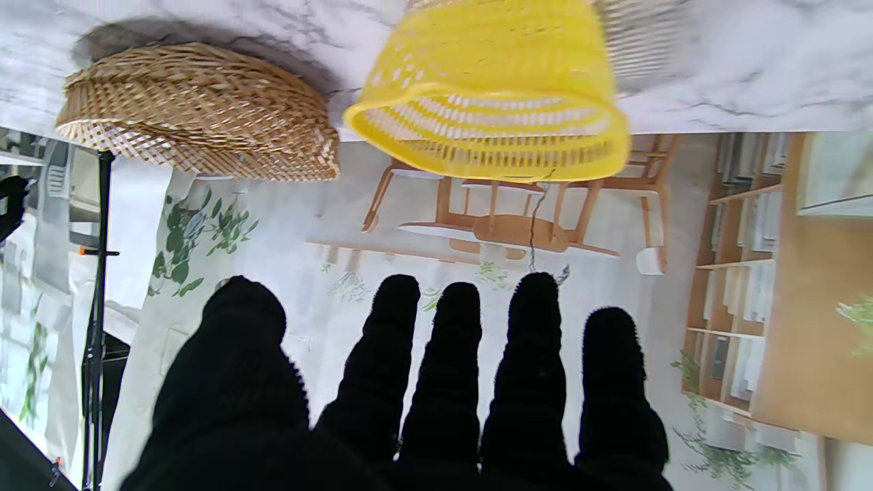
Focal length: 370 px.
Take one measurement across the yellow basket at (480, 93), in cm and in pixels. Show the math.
Actual span ~ 12.5 cm
Opposite edges: (363, 91), (614, 91)
Span in pixels = 614 - 363 = 251 px
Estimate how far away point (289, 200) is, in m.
0.895
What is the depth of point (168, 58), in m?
0.284
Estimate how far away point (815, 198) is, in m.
0.600
